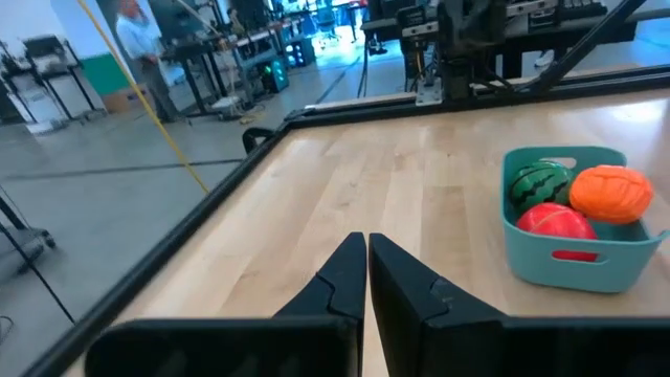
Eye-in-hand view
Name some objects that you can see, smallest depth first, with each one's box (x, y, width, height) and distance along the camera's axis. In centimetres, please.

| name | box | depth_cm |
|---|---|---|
| teal plastic basket | [500, 147, 170, 146] | 22.9 |
| orange toy pumpkin | [570, 165, 83, 59] | 26.2 |
| red plastic ball | [517, 203, 80, 59] | 27.0 |
| green toy watermelon | [509, 161, 65, 53] | 31.2 |
| standing desk | [114, 89, 556, 235] | 45.1 |
| black computer monitor | [149, 0, 55, 41] | 357.0 |
| standing desk | [161, 46, 66, 71] | 387.6 |
| standing desk | [231, 25, 54, 78] | 403.9 |
| black computer monitor | [23, 36, 41, 23] | 467.9 |
| cardboard box | [103, 84, 50, 29] | 538.2 |

